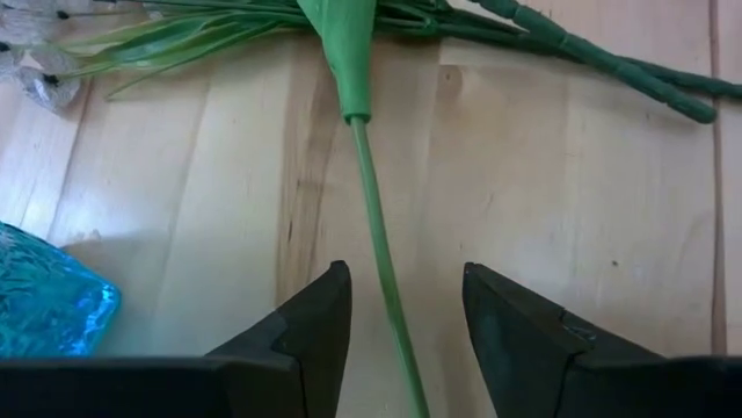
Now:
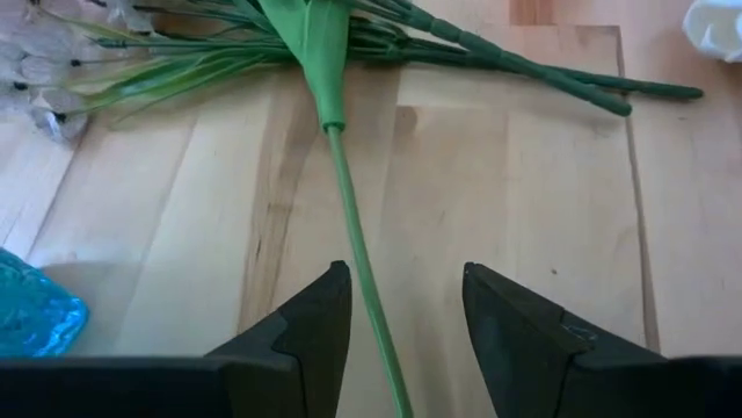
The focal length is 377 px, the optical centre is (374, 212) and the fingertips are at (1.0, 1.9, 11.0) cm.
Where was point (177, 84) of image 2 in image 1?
[180, 51]
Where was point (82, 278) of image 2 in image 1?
[109, 257]
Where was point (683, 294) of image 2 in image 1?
out of view
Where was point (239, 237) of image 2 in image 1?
[268, 218]
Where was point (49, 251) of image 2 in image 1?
[70, 228]
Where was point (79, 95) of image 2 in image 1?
[70, 56]
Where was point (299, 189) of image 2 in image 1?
[331, 167]
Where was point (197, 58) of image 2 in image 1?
[200, 22]
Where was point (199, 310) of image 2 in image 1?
[233, 296]
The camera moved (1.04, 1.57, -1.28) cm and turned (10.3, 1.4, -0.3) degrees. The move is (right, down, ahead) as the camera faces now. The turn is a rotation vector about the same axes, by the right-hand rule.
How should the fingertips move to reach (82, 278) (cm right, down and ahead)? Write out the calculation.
Match in image 1: (109, 257)
Lens distortion: small
With the camera's turn undone = (109, 257) rotated by (-10.3, -1.4, 0.3) degrees = (84, 328)
Disparity in y = 328 - 278 = 50 px
Pixels from centre = 328 - 212 = 116 px
Depth = (focal length * move down - pixels from centre * move ahead) / disparity = (377 * 1.57 - 116 * (-1.28)) / 50 = (591.89 - (-148.48)) / 50 = 740.37 / 50 = 14.8 cm
Right of the camera = (x - centre x) * depth / focal length = (82 - 374) * 14.8 / 377 = -11.5 cm
Down from the camera = (y - centre y) * depth / focal length = (278 - 212) * 14.8 / 377 = 2.6 cm
Offset = (right, down, depth) - fingertips = (-11.5, 2.6, 14.8) - (1.0, 1.9, 11.0) = (-12.5, 0.7, 3.8) cm
If I closed now, would that point be between the fingertips? no
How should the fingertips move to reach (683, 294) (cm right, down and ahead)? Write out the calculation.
Match in image 1: out of view, so can't triangulate
Depth by eye ≈ 11.2 cm
Right of the camera = (x - centre x) * depth / focal length = (683 - 374) * 11.2 / 377 = 9.2 cm
Down from the camera = (y - centre y) * depth / focal length = (294 - 212) * 11.2 / 377 = 2.4 cm
Offset = (right, down, depth) - fingertips = (9.2, 2.4, 11.2) - (1.0, 1.9, 11.0) = (8.2, 0.5, 0.2) cm
If I closed now, would that point be between the fingertips? no
